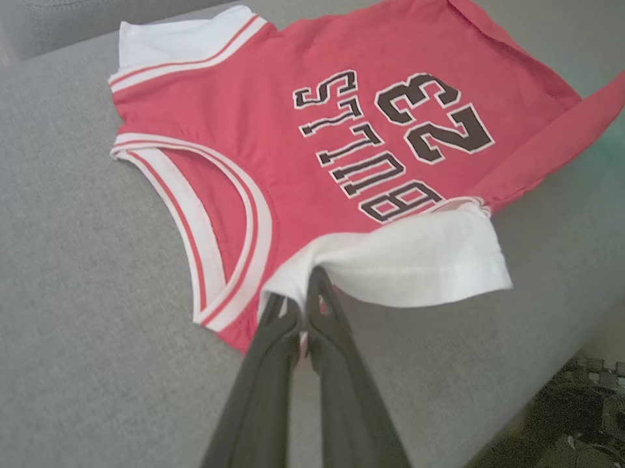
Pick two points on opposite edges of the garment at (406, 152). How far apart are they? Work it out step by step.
True span ≈ 34.8 cm
Opposite edges: (157, 190), (611, 121)
Apparent span = √((611 - 157)² + (190 - 121)²) = 459 px
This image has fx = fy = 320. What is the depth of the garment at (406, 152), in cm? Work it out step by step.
Distance = focal length · true span / apparent span = 320 · 34.8 / 459 = 24.3 cm
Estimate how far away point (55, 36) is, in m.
0.404
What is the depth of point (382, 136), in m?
0.270
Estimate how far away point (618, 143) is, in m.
0.328
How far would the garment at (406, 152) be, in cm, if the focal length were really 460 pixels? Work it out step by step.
Distance = focal length · true span / apparent span = 460 · 34.8 / 459 = 34.9 cm
